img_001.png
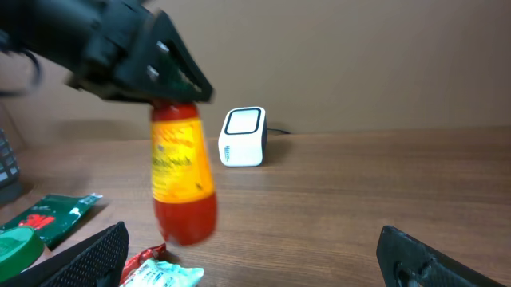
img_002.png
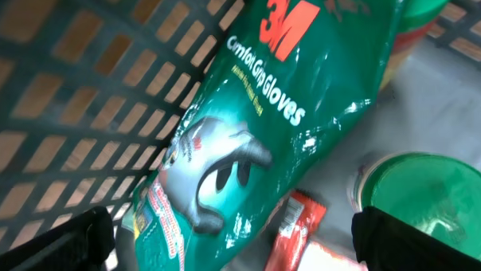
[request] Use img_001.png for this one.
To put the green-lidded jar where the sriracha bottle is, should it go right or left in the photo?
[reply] Right.
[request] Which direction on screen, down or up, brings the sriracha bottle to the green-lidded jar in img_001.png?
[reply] Down.
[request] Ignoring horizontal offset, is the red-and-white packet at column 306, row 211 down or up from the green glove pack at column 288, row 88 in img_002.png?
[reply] Down.
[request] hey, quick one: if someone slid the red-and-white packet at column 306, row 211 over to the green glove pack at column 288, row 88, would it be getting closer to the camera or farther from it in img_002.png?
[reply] Closer.
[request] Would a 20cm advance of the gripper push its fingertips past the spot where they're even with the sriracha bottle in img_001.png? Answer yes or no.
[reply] Yes.
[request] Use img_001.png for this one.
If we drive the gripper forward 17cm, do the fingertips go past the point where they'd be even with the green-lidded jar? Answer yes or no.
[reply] Yes.
